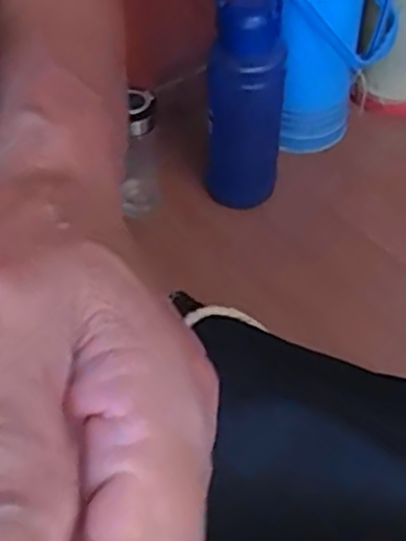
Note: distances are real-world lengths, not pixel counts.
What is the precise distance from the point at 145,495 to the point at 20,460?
2.7 cm

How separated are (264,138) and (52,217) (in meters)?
0.846

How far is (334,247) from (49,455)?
3.189ft

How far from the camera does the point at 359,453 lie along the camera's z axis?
11.70 inches

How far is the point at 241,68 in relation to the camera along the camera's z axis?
34.52 inches

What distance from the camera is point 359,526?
300 mm

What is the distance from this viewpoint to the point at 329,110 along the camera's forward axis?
1108mm

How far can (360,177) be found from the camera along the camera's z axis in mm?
1121

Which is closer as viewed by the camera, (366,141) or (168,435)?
(168,435)

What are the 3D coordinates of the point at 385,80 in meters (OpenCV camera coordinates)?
(0.292, -0.305, 1.134)

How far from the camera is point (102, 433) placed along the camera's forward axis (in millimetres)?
154

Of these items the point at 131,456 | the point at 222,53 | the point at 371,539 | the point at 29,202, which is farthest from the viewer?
the point at 222,53

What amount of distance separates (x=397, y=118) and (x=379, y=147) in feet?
0.238

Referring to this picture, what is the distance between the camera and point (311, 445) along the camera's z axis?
311 millimetres

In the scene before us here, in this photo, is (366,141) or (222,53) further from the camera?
(366,141)

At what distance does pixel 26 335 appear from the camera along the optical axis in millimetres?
157

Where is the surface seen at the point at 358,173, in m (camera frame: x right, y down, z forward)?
(0.247, -0.155, 1.125)

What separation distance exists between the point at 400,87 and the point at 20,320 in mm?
1095

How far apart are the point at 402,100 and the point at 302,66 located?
0.206 m

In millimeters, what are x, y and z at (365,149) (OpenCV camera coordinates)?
(264, -197, 1146)

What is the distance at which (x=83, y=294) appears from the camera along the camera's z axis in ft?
0.546

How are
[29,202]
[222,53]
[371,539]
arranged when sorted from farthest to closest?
1. [222,53]
2. [371,539]
3. [29,202]

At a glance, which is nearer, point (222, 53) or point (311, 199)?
point (222, 53)
